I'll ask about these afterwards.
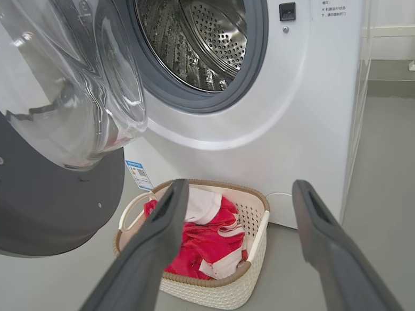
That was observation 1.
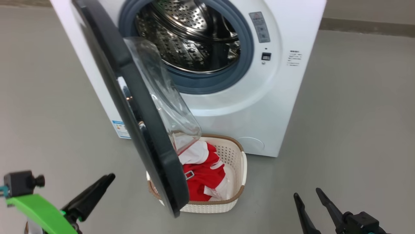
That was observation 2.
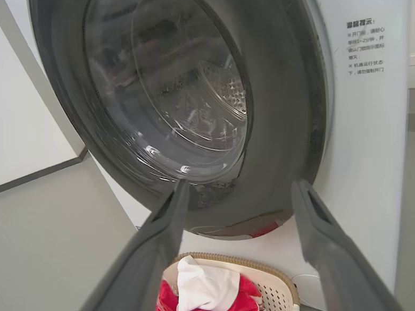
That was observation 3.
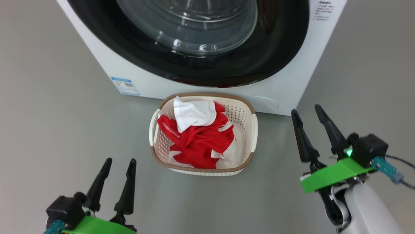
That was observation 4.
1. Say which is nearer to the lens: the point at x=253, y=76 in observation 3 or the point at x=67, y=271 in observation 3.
the point at x=253, y=76 in observation 3
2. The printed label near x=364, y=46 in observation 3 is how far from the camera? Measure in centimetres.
about 22.3 centimeters
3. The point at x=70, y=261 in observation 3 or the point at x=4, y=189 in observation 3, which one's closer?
the point at x=70, y=261 in observation 3
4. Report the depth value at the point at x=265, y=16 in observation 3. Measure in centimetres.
about 22.1 centimeters
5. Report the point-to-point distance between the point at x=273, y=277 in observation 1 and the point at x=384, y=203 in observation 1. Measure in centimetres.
about 35.2 centimeters
